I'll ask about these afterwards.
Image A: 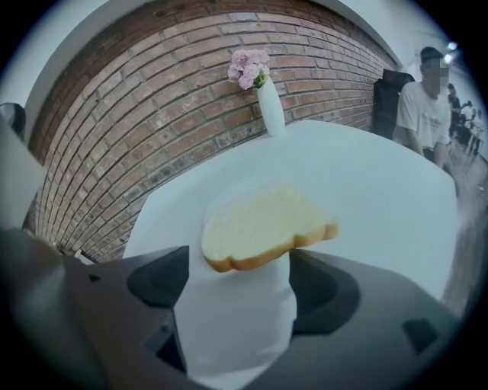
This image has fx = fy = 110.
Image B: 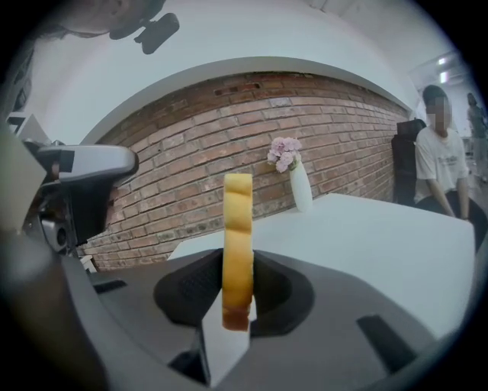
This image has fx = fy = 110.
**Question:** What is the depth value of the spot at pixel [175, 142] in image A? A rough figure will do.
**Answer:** roughly 36 centimeters

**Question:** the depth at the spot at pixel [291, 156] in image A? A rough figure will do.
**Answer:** roughly 27 centimeters

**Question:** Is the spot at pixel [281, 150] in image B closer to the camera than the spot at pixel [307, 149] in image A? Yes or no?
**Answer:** no

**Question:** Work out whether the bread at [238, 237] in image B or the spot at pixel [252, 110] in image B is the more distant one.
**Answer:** the spot at pixel [252, 110] in image B

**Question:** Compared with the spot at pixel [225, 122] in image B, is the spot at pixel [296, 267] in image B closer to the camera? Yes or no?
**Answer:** yes

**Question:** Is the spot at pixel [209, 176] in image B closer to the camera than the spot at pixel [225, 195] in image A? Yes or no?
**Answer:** no

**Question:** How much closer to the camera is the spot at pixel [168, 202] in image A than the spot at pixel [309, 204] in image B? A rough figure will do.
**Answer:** 11 centimeters

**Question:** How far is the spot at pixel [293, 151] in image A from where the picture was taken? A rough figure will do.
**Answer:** roughly 28 centimeters

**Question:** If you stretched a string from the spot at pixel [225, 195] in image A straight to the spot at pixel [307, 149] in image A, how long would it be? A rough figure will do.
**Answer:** roughly 24 centimeters

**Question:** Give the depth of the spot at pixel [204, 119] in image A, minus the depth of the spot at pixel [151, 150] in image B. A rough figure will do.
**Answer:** -8 centimeters

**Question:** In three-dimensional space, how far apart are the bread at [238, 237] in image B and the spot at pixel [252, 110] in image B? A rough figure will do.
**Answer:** roughly 54 centimeters

